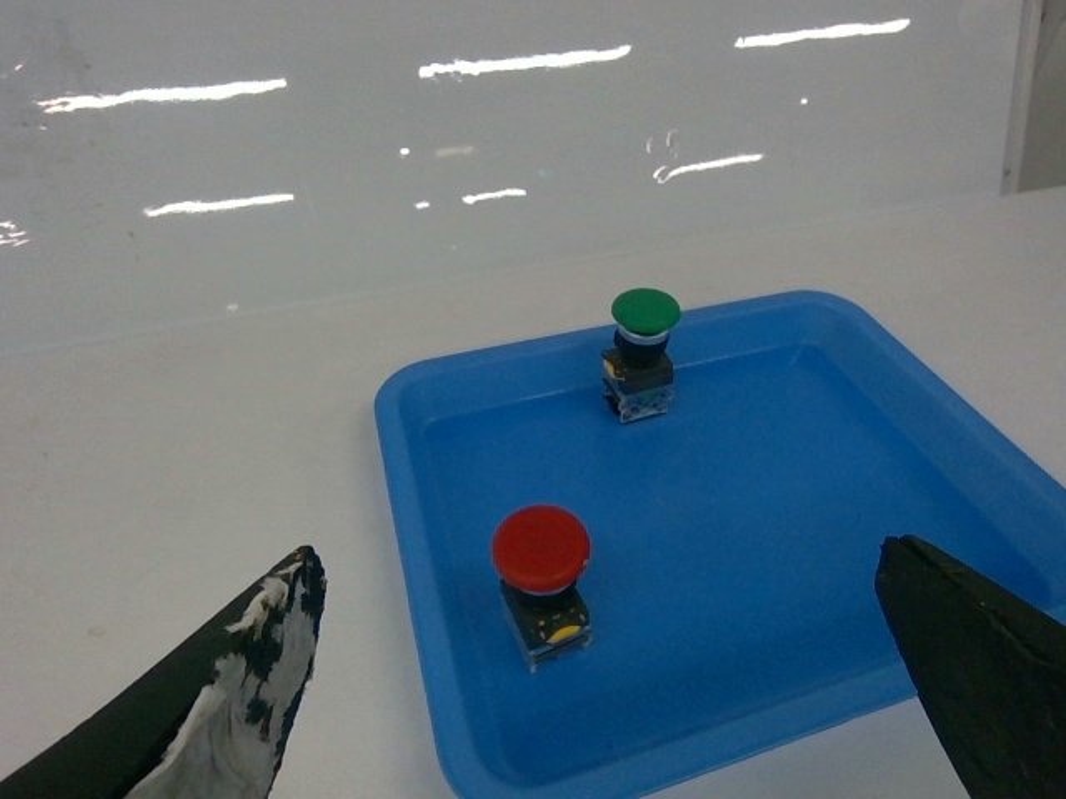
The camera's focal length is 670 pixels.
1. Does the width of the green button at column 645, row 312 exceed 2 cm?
Yep
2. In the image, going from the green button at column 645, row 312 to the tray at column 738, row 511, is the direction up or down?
down
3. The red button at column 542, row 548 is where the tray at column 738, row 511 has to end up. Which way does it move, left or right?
left
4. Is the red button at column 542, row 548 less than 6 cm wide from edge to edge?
Yep
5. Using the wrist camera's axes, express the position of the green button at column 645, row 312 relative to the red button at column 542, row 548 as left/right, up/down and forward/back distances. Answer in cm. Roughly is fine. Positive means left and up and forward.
(-6, 11, 11)
